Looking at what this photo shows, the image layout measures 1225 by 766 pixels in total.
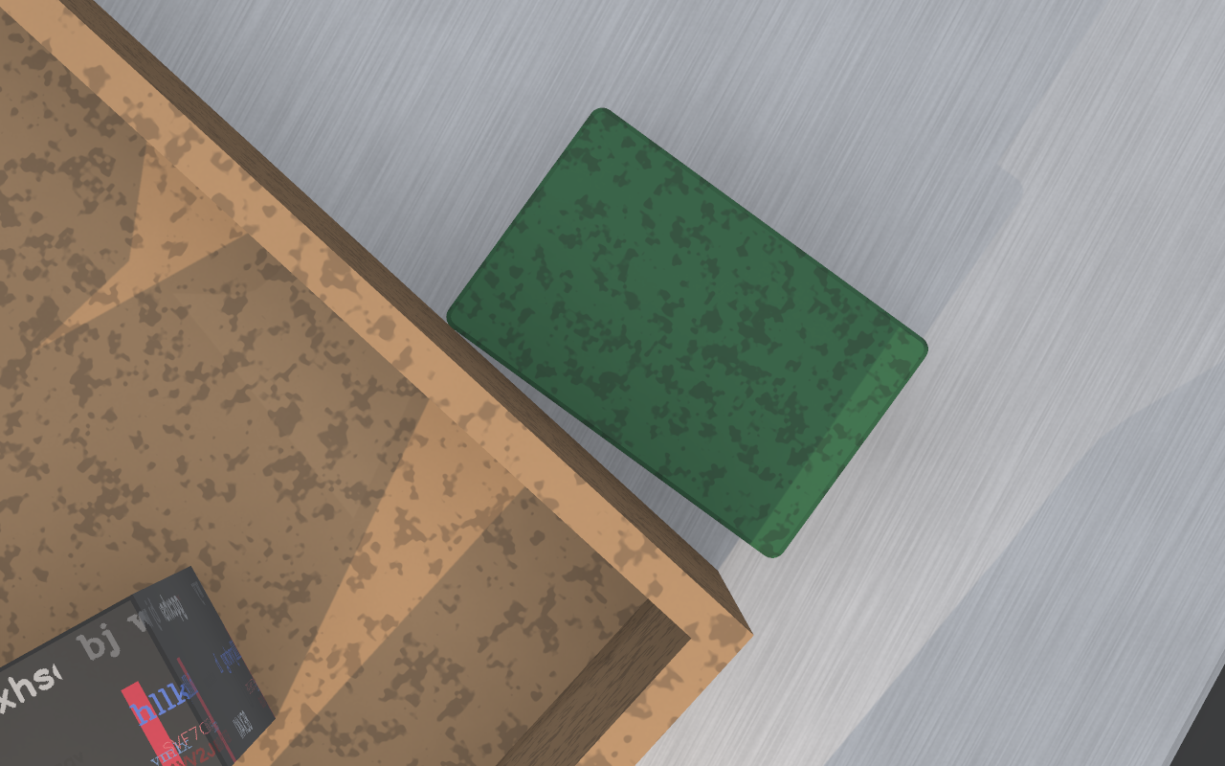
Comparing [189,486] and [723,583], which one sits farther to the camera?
[189,486]

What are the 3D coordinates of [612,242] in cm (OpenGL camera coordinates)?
(0.0, 2.9, -67.1)

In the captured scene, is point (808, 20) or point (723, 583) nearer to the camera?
point (723, 583)

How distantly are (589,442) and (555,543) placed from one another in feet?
0.076

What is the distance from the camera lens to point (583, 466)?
0.596 meters

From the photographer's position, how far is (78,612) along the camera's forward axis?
70.6cm

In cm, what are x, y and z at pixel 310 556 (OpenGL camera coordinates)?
(-6.5, -3.8, -70.6)

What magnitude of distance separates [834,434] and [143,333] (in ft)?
0.501

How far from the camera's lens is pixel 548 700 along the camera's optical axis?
0.706m

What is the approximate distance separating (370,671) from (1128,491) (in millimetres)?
169

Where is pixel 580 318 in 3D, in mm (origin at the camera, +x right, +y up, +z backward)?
(-7, 13, -671)

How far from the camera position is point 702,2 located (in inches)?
27.89

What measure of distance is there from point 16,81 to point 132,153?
2.9 centimetres

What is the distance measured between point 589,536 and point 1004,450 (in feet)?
0.631

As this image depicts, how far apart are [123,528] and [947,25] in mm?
210

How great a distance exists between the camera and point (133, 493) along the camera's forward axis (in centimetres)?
70.6

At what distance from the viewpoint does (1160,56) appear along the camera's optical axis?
0.709 meters

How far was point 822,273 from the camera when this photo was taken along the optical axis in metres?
0.671

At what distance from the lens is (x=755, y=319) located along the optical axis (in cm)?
67.1

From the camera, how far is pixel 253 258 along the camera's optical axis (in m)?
0.705
